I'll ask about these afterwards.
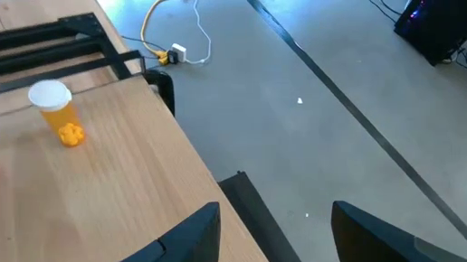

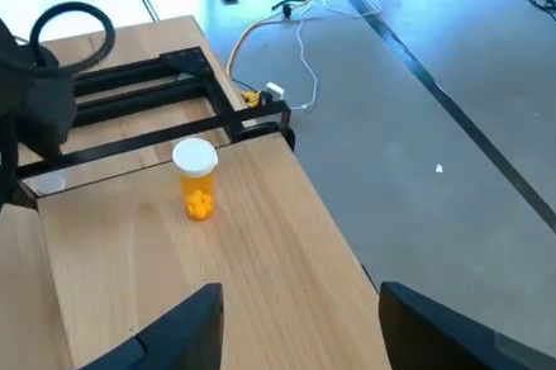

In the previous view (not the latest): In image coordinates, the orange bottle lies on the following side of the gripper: left.
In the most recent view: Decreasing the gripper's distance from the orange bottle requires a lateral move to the left.
